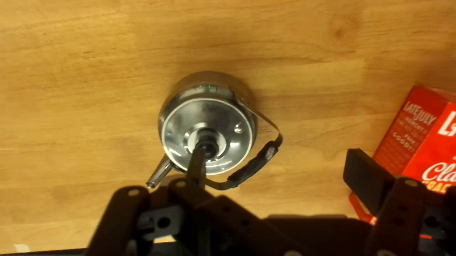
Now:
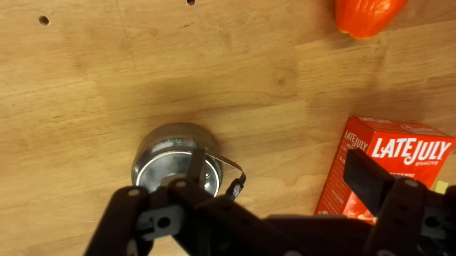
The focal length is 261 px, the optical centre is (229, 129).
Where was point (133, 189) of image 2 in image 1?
on the gripper
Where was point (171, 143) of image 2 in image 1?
[204, 89]
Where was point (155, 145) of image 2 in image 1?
[185, 91]
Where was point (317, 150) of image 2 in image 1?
[367, 122]
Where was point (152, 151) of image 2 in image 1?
[181, 97]
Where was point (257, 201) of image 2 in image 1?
[289, 172]
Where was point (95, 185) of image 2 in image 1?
[122, 132]
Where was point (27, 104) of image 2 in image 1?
[58, 34]
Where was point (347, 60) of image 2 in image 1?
[425, 13]
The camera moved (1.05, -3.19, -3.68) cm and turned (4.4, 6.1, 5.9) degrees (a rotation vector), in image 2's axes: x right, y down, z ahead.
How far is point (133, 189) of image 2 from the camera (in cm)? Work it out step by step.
Same point in image 1: it moves with the camera, so can't triangulate
Depth ≈ 10.6 cm
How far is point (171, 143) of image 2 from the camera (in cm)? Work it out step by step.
Same point in image 1: (204, 89)
Lens distortion: small
Corrected for the turn = (204, 89) rotated by (-4.4, -6.1, -5.9) degrees = (173, 113)
Disparity in y = 113 − 143 = -30 px
Pixels from centre = 113 − 129 = -16 px
Depth = (focal length × move down − pixels from centre × move ahead) / disparity = (261 × (-3.19) − (-16) × (-3.68)) / (-30) = (-832.59 − 58.88) / (-30) = -891.47 / (-30) = 29.7 cm
